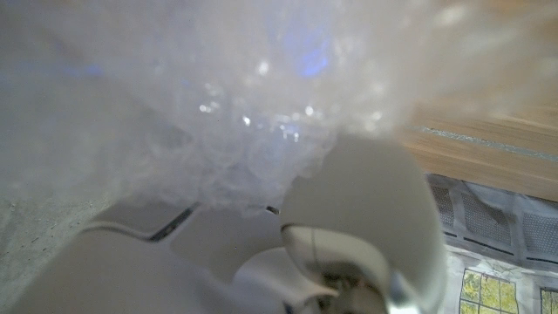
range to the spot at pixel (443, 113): 259mm
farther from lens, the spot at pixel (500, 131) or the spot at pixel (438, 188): the spot at pixel (438, 188)
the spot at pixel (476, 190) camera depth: 578mm
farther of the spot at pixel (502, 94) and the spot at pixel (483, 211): the spot at pixel (483, 211)
